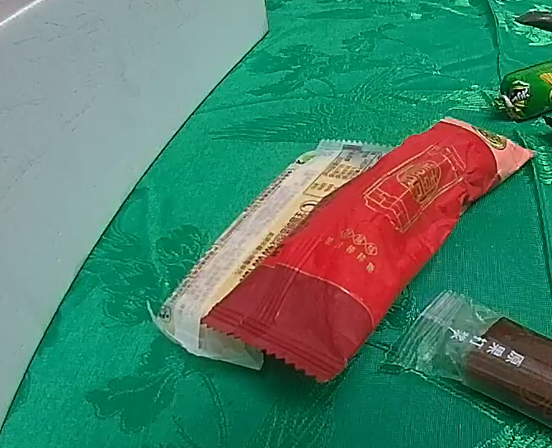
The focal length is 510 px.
**Question:** Give me the range from the camera to the surface at 274,254.
[A] 5 in
[B] 9 in
**Answer:** A

**Question:** Depth ordering question: the surface at 235,313 in front of the surface at 143,129 relative to the camera?
[A] No
[B] Yes
**Answer:** B

**Question:** Is the surface at 67,403 more than 3 in from where the picture was taken?
[A] No
[B] Yes
**Answer:** B

**Question:** Need depth of the surface at 408,440 from the camera.
[A] 8 in
[B] 4 in
[C] 2 in
[D] 1 in
**Answer:** B

**Question:** Give me the depth of the surface at 393,279.
[A] 3 in
[B] 5 in
**Answer:** B

